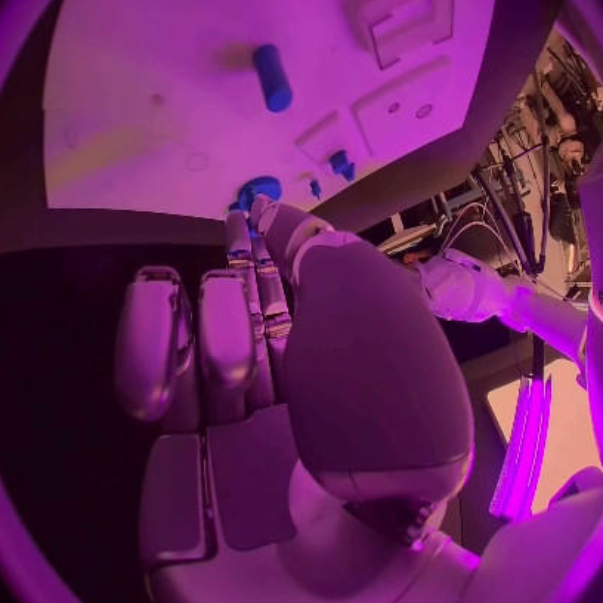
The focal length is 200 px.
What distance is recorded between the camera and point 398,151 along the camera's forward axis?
0.252 m

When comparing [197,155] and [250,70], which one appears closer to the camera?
[250,70]

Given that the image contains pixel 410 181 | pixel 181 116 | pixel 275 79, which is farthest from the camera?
pixel 410 181

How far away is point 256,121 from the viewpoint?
145mm

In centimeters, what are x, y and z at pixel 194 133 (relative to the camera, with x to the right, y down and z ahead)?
(-9.1, -11.1, 12.9)

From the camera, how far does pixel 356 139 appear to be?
20.5 cm

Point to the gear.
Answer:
(259,189)

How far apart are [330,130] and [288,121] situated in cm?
5.1

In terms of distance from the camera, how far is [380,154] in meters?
0.250

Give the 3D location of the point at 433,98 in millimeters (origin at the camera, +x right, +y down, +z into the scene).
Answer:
(154, -188, 151)

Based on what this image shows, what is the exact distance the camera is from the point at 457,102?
6.32 inches

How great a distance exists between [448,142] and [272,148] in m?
0.329

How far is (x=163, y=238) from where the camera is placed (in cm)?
24.4

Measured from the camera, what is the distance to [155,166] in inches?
5.41

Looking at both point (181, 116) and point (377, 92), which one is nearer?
point (181, 116)

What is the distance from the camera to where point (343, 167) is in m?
0.220

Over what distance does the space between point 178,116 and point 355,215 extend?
467mm
